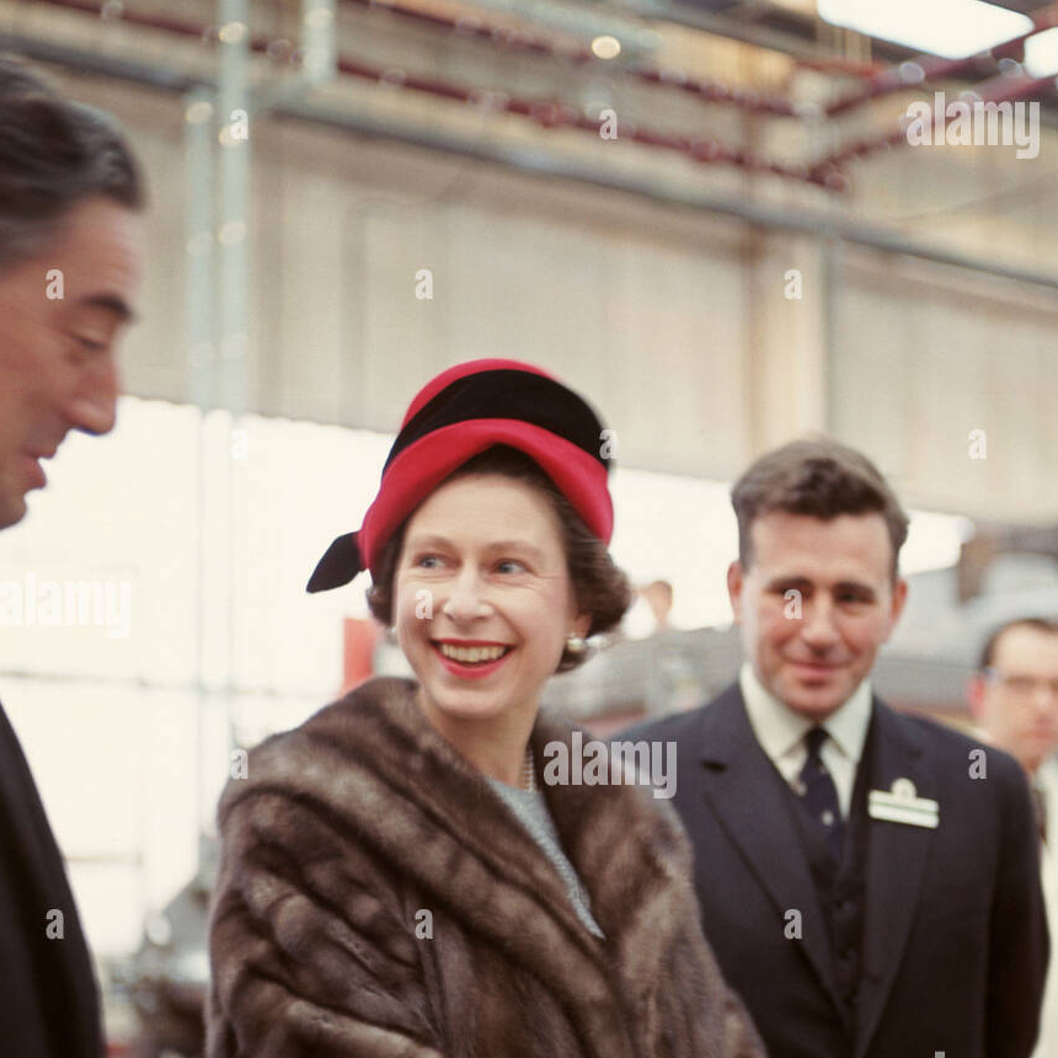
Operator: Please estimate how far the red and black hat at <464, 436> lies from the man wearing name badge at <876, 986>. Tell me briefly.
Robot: approx 0.65 m
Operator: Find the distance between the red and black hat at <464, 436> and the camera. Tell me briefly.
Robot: Approximately 2.04 m.
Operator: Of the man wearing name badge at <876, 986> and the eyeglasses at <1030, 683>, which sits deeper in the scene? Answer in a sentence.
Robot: The eyeglasses, it's more distant.
